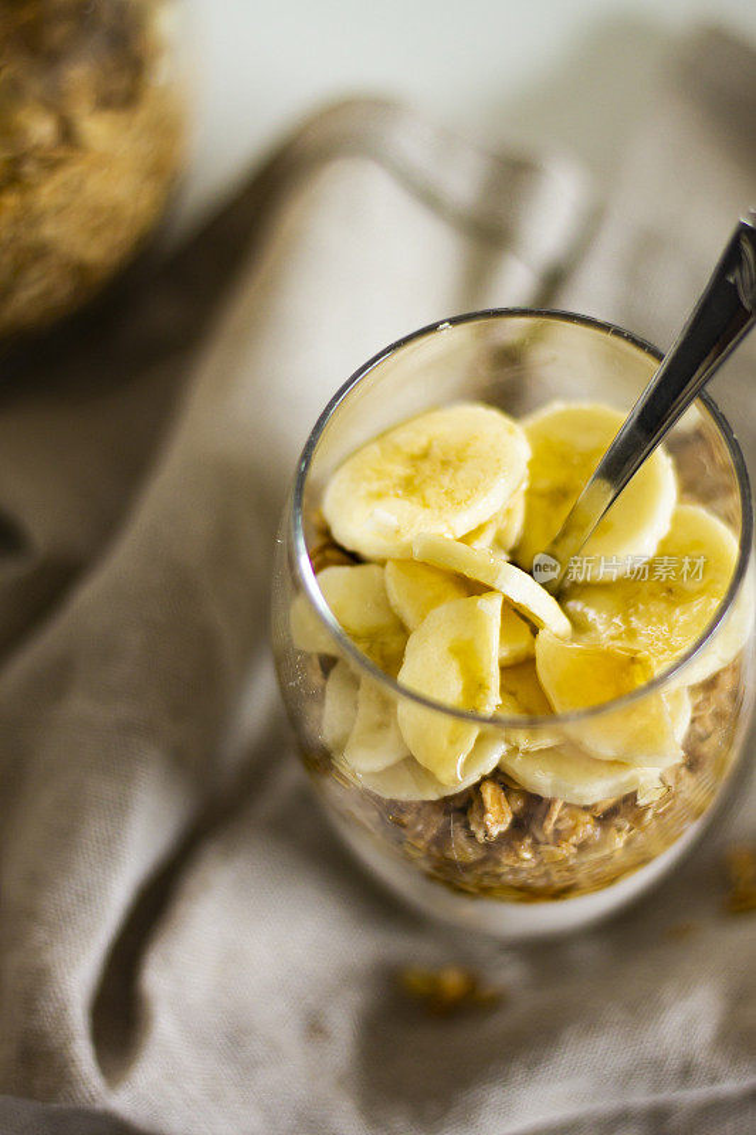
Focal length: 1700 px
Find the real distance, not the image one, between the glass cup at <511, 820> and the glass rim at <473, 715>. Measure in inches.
Approximately 1.1 inches.
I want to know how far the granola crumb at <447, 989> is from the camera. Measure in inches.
The granola crumb at <447, 989> sits about 13.3 inches away.
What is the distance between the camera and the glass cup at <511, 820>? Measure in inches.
Around 10.9 inches.
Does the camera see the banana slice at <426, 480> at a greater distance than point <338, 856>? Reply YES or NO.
NO.
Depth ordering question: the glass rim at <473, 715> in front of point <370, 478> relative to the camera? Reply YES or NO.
YES.
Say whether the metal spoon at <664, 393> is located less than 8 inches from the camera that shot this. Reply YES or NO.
NO.
